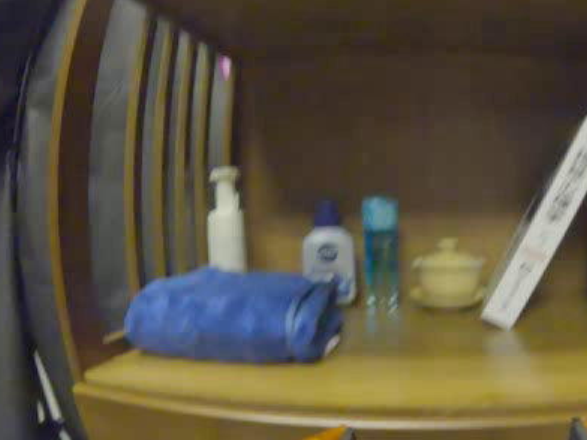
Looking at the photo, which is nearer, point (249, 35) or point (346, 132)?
point (249, 35)

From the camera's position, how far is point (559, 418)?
0.239 metres

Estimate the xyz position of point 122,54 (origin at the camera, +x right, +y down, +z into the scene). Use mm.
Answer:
(-321, -316, 774)

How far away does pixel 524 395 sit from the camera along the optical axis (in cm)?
26.2

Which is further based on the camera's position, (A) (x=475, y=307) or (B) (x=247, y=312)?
(A) (x=475, y=307)

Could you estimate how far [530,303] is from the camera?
0.494 m

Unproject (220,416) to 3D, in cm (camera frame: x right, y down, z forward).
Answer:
(-5.7, 14.4, 30.1)

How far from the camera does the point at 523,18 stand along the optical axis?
0.444 m

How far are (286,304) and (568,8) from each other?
42.0cm

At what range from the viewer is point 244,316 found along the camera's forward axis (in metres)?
0.374

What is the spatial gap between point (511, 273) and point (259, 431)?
11.15 inches

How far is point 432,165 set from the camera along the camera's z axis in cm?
60.3

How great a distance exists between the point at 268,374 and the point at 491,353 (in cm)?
17.6

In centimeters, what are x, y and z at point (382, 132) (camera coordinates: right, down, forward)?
(11.0, -13.0, 62.0)

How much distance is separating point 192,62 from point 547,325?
50.5cm

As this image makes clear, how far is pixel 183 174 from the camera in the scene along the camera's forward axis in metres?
0.533

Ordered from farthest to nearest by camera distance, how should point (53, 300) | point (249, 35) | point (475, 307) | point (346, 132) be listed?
1. point (53, 300)
2. point (346, 132)
3. point (249, 35)
4. point (475, 307)

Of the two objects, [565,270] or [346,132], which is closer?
[565,270]

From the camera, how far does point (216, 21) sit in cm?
51.2

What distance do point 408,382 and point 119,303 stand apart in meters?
0.623

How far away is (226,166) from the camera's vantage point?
64.6 centimetres

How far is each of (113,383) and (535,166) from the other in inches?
21.55

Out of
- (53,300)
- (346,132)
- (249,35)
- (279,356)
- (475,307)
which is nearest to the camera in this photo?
(279,356)
